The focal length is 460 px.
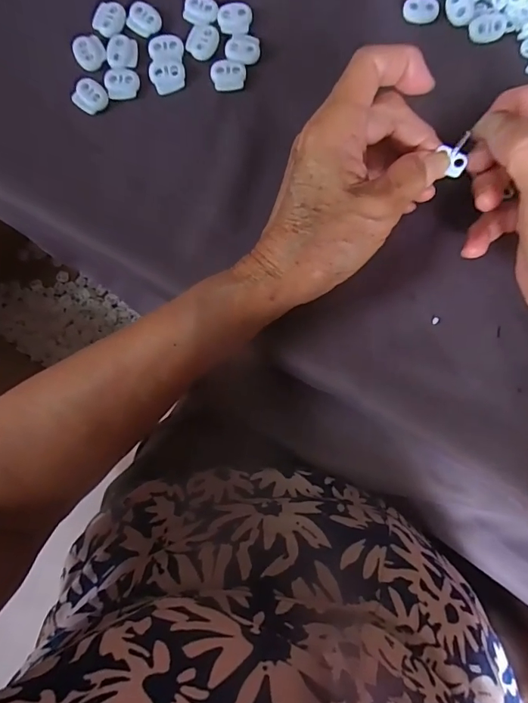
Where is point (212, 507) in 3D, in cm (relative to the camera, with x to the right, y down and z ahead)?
(-3.5, 10.6, 31.1)

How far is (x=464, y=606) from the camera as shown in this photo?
28.5 centimetres

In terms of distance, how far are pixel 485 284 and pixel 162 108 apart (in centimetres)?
23.5

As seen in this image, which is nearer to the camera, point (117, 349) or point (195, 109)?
point (117, 349)

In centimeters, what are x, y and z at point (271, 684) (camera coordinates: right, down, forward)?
(0.3, 13.3, 18.3)

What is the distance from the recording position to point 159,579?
264mm

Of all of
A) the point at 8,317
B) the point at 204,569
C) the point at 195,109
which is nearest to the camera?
the point at 204,569

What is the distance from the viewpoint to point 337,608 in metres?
0.246

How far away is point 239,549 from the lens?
0.880ft

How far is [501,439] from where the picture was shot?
27.2 centimetres

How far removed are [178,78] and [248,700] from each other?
1.100 feet

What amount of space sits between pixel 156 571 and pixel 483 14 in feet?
1.309

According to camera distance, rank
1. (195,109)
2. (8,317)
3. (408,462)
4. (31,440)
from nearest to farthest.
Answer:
(31,440) < (195,109) < (408,462) < (8,317)

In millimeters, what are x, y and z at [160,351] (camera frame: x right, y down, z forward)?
(-54, 0, 237)

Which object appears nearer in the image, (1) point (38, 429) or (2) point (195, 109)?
(1) point (38, 429)

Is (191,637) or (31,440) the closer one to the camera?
(191,637)

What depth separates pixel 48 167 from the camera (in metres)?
0.304

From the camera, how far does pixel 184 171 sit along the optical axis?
0.957 ft

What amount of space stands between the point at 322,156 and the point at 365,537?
221 mm

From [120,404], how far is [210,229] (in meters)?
0.120

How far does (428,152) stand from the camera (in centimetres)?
24.7

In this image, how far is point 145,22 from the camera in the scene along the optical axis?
0.298 metres

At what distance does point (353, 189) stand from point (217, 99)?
0.427 feet
